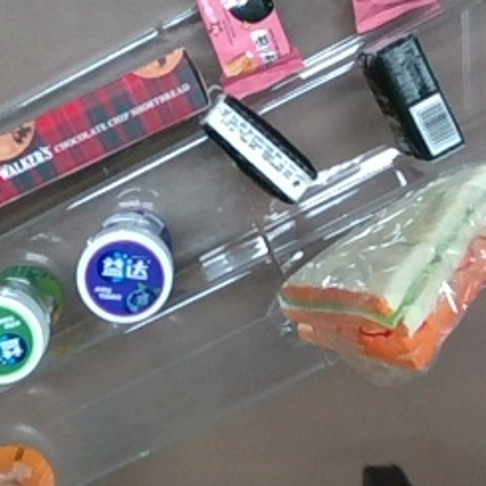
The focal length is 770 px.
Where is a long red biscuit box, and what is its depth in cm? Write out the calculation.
Pixel: (155, 96)
Endpoints: (18, 127), (45, 183)
Apparent span = √((45 - 18)² + (183 - 127)²) = 62 px
True span ≈ 3.8 cm
Depth = focal length × true span / apparent span = 770 × 3.8 / 62 = 47.2 cm
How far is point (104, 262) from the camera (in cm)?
43.5
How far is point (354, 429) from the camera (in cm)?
63.3
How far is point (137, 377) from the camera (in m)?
0.595
